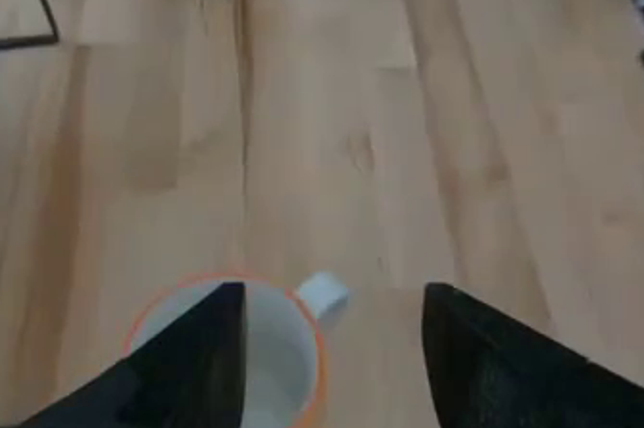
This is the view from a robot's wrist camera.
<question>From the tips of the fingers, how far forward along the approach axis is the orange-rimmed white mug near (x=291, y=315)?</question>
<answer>approx. 5.8 inches</answer>
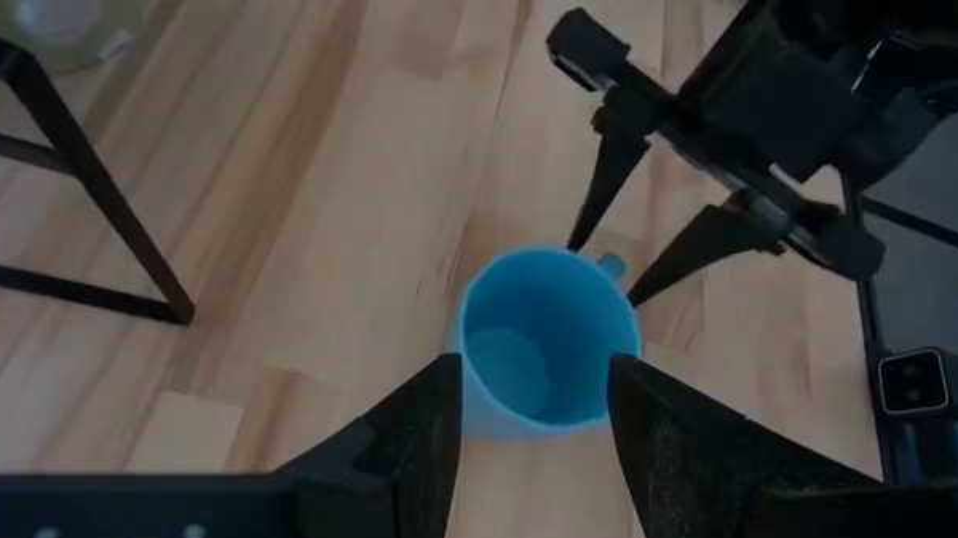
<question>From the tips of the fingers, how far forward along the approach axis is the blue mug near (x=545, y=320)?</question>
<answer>approx. 7.0 inches</answer>
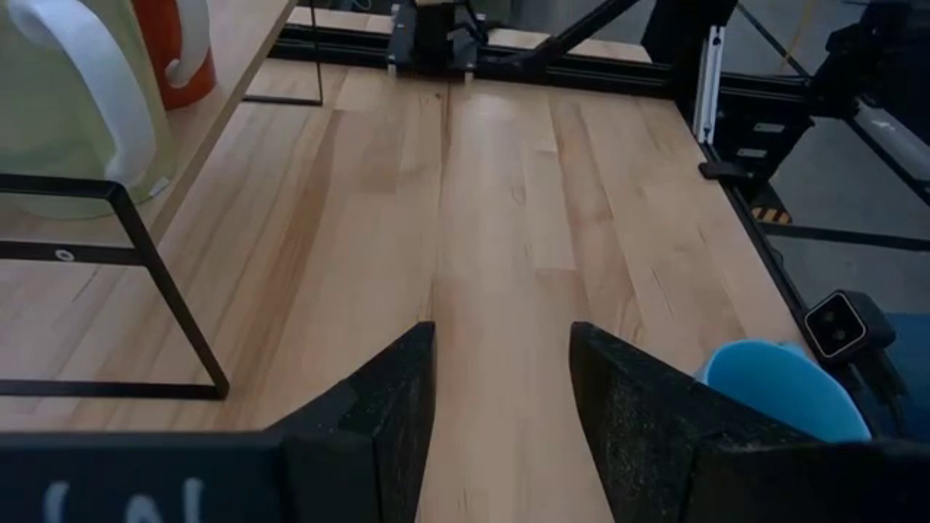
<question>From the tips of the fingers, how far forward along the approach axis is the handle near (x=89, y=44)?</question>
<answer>approx. 2.8 inches</answer>
